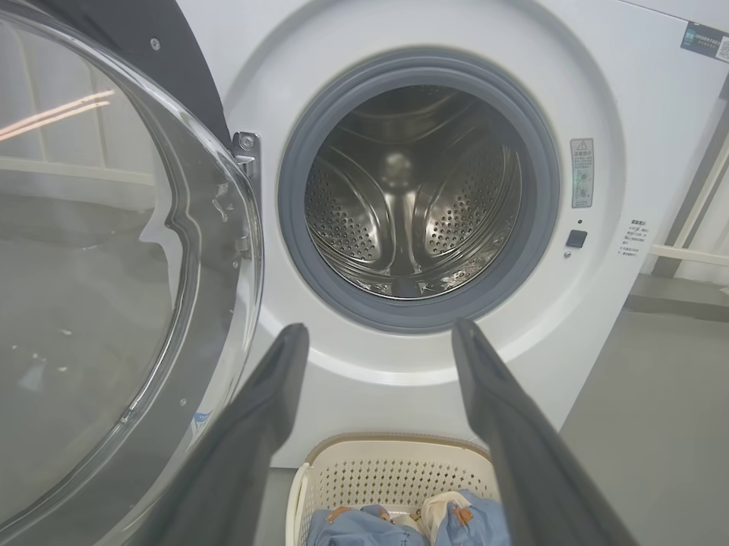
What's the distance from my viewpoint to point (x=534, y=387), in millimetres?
540
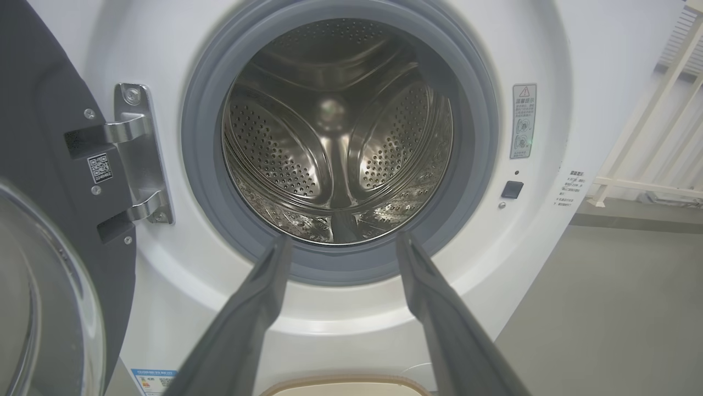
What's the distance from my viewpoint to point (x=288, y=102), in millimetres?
577
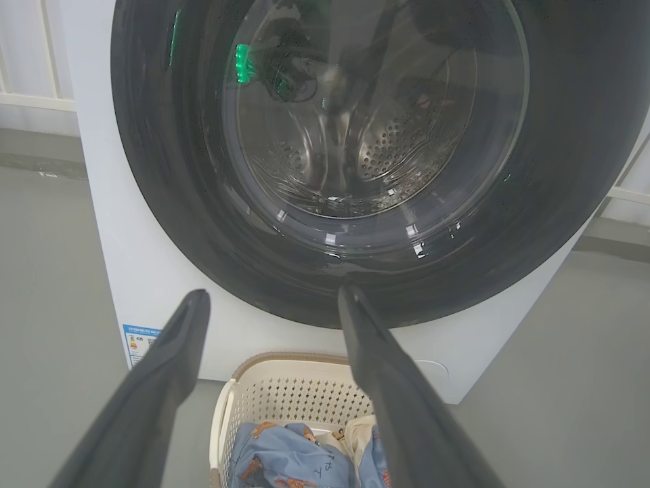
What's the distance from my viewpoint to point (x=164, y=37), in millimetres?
278
